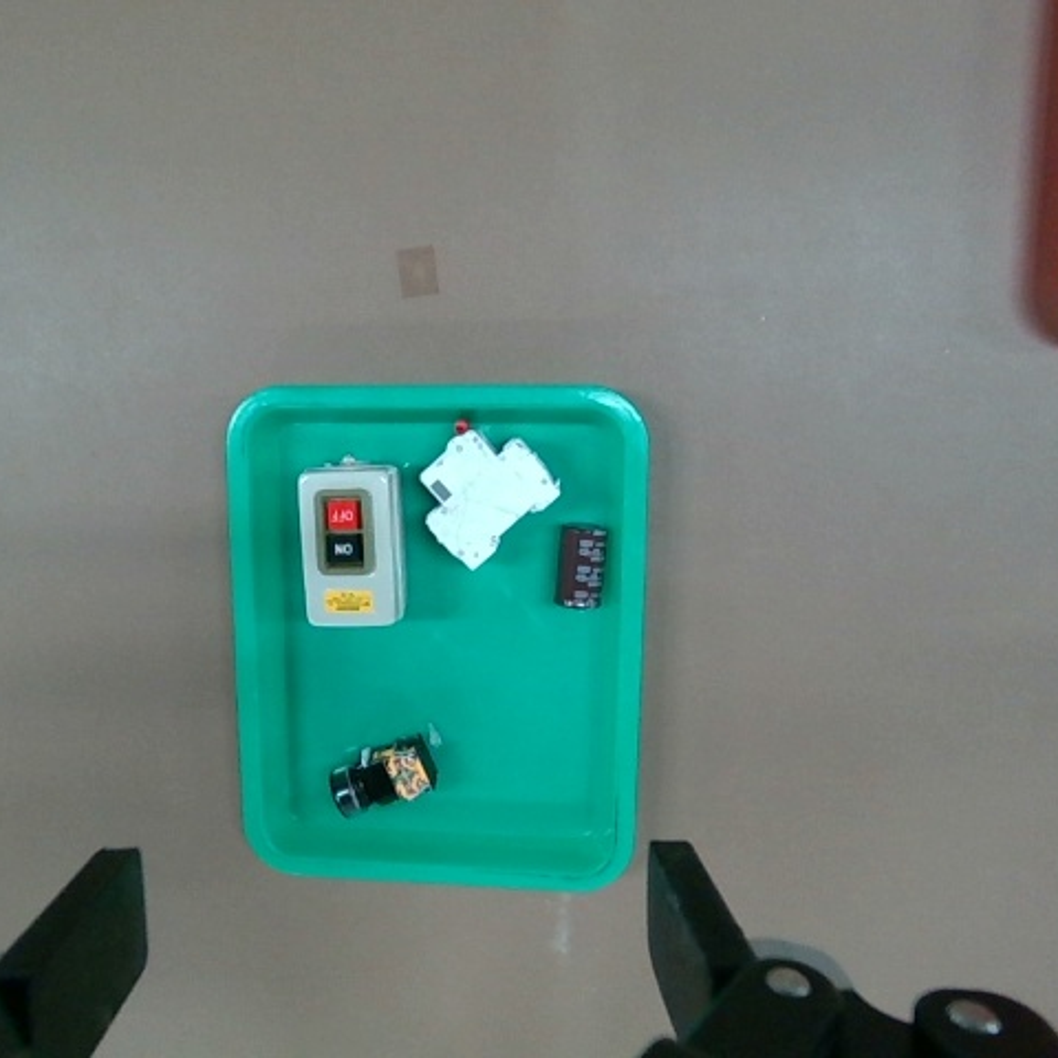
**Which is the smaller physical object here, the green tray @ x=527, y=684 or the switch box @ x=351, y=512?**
The switch box

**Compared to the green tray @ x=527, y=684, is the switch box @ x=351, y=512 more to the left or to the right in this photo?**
Left

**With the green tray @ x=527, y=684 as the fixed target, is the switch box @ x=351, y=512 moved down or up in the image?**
Down

